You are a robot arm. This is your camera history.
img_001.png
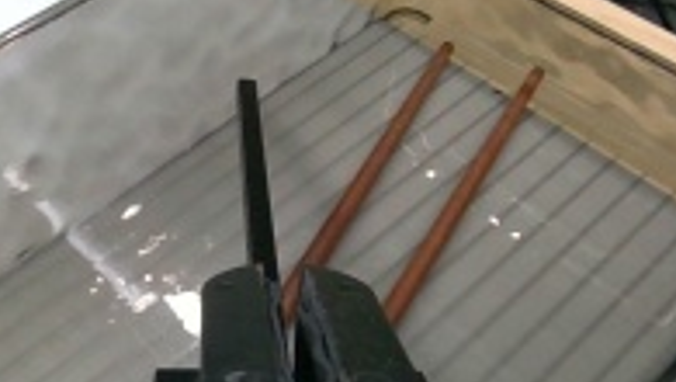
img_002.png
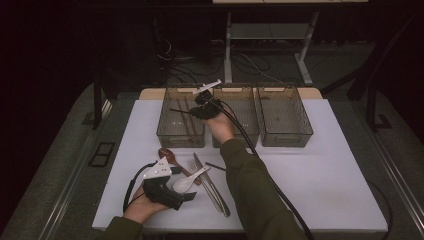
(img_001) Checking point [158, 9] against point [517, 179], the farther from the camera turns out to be point [517, 179].
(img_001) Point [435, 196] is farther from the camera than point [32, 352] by 45 millimeters.
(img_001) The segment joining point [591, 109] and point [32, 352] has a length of 193 millimeters.
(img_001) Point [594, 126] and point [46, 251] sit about 181 millimeters from each other.
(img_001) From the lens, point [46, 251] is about 222 millimeters away.
